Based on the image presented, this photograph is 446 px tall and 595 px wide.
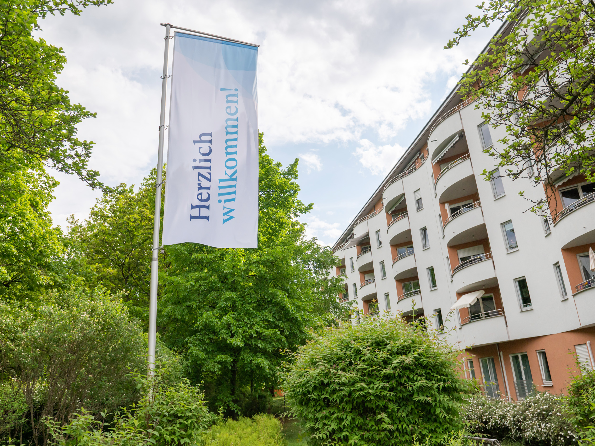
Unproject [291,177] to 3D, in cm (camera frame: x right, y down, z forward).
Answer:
(-38, -269, 2497)

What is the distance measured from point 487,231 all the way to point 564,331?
6.41 m

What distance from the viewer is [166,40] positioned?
369 inches

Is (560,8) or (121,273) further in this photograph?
(121,273)

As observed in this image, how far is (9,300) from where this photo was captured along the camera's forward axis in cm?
1927

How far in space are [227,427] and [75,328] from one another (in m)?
5.95

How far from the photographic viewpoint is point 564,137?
942 cm

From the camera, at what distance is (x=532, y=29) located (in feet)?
28.6

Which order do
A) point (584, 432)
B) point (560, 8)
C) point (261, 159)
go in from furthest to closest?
point (261, 159) → point (560, 8) → point (584, 432)

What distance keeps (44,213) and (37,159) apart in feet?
47.3

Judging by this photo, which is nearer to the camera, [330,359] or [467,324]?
[330,359]

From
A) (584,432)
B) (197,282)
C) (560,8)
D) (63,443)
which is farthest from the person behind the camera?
(197,282)

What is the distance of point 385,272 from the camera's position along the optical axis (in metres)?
38.5

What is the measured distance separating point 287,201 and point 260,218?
2917 millimetres

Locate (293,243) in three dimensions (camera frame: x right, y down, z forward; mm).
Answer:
(-234, 1031, 21687)

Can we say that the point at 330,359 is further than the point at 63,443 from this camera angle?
Yes

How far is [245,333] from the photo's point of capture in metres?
17.8

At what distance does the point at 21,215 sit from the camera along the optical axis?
1660 centimetres

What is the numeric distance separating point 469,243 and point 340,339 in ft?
64.4

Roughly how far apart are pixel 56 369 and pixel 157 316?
10430 millimetres

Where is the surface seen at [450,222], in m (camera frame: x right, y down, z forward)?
(9.13, -0.01, 25.55)

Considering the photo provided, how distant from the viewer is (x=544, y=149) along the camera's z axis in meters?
8.50

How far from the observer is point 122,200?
26.9 metres
